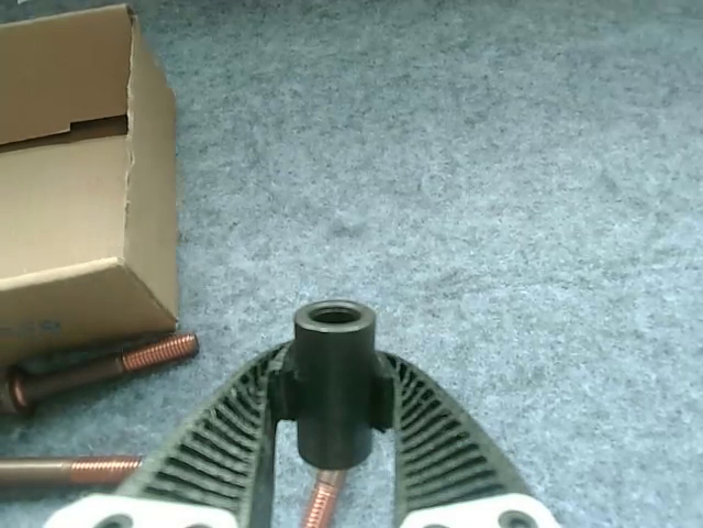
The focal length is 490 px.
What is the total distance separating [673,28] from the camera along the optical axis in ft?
0.97

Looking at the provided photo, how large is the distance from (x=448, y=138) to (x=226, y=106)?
0.408 ft

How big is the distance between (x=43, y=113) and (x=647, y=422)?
0.31 metres

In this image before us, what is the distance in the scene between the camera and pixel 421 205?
0.769 feet

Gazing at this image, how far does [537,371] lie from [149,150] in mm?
186

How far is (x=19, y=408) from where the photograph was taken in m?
0.18

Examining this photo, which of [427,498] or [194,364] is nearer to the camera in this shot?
[427,498]

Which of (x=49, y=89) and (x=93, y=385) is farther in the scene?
(x=49, y=89)

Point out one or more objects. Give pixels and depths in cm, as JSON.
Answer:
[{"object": "sleeve", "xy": [333, 413], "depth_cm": 11.2}, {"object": "bolt", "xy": [322, 501], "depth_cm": 16.5}]

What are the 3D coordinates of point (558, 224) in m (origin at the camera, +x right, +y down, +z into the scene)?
(0.088, -0.018, 0.225)

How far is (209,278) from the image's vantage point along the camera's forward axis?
8.64 inches

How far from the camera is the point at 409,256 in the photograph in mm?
220

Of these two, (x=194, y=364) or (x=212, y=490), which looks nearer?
(x=212, y=490)

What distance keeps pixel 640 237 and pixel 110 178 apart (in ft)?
0.83

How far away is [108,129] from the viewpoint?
0.880ft

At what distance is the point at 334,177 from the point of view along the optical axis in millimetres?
246

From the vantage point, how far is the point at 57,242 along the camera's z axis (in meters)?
0.23

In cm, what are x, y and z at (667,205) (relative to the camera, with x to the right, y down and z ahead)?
(13.9, -2.7, 22.8)
